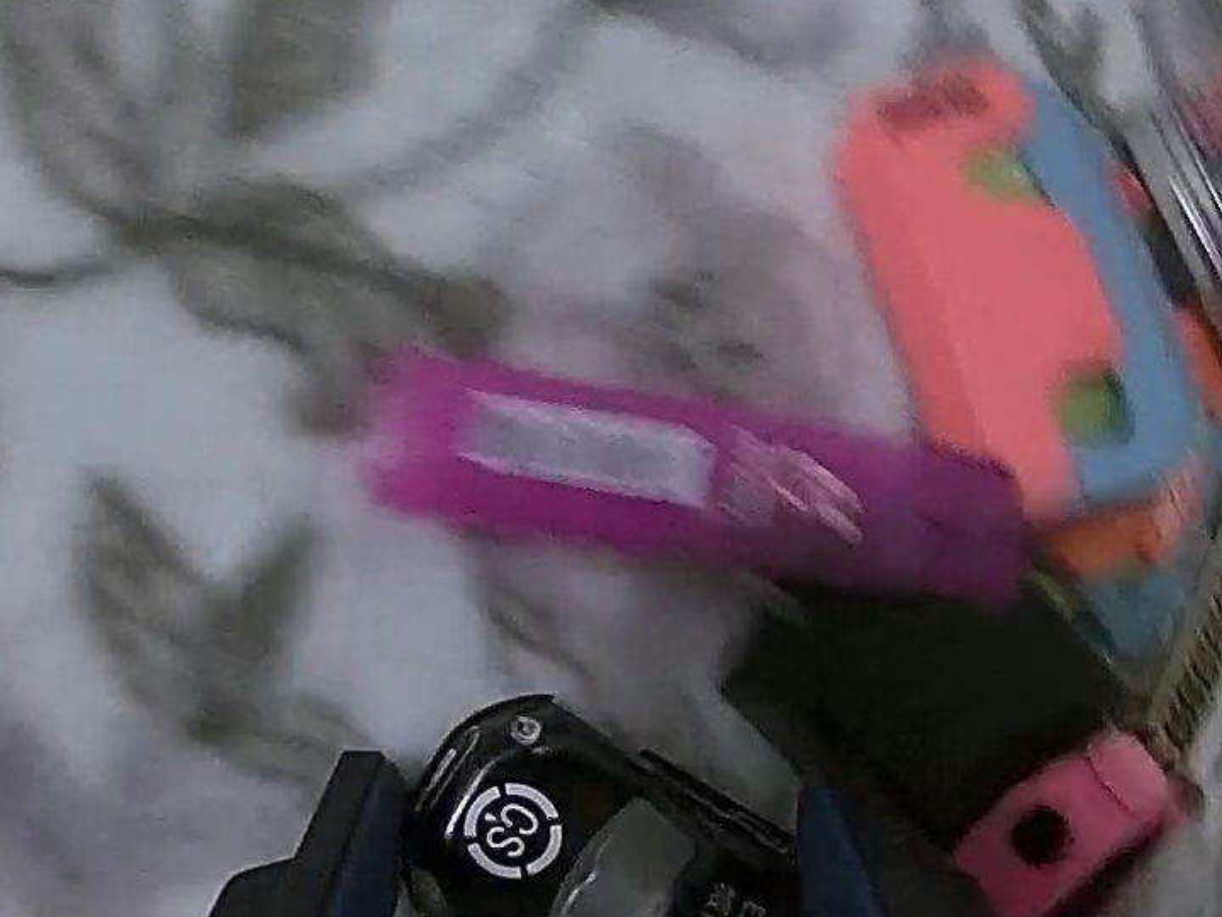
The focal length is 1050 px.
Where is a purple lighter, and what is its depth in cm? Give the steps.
Pixel: (470, 445)
Edge pixels: (372, 426), (1024, 541)
Apparent span = sqrt((1024 - 372)^2 + (541 - 426)^2) = 662 px
Real span ≈ 7.9 cm
Distance = focal length * real span / apparent span = 1050 * 7.9 / 662 = 12.5 cm
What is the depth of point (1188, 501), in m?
0.169
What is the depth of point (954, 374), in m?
0.135
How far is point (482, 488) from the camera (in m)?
0.118
